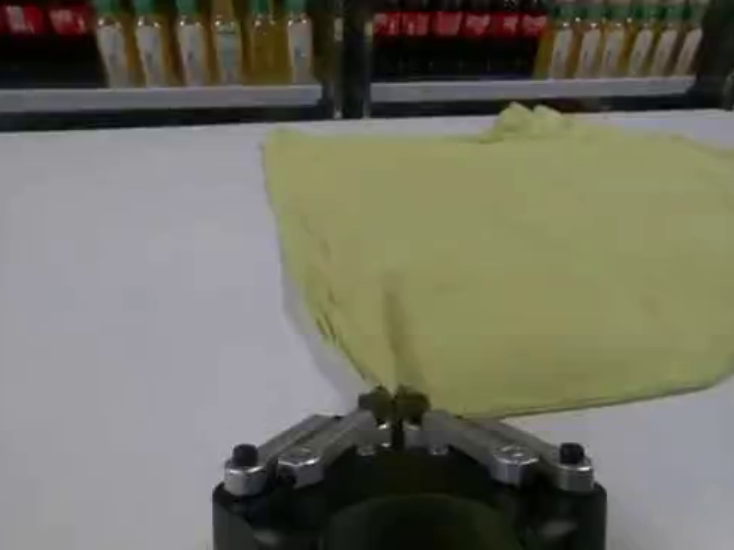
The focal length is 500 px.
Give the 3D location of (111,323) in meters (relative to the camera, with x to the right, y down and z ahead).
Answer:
(-0.141, 0.027, 0.270)

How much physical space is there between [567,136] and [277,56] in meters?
0.69

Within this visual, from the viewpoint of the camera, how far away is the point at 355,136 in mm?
565

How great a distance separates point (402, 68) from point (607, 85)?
0.53 m

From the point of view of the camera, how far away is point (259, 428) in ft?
0.71

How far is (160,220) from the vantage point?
376 millimetres

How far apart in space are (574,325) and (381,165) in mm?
262

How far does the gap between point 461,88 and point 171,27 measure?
0.63m

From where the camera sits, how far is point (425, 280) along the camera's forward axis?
1.043 ft

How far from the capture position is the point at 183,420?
216 millimetres

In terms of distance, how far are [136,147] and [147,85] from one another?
23.17 inches

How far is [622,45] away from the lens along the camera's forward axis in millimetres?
1216

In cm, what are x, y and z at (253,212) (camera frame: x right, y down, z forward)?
(-9.1, -4.9, 39.4)

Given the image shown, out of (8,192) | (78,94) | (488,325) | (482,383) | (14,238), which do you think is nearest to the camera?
(482,383)

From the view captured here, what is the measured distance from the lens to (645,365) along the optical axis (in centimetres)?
26.1

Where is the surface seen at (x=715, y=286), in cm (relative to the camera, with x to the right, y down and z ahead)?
(23.5, 0.8, 33.2)

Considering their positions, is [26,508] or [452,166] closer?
[26,508]

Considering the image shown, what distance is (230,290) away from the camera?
0.30 m

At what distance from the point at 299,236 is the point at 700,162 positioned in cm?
46.1

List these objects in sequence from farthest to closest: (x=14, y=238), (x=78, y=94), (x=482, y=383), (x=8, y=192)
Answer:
(x=78, y=94) → (x=8, y=192) → (x=14, y=238) → (x=482, y=383)

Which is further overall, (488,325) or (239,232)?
(239,232)

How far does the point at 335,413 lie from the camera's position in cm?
22.4

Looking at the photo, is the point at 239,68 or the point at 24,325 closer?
the point at 24,325
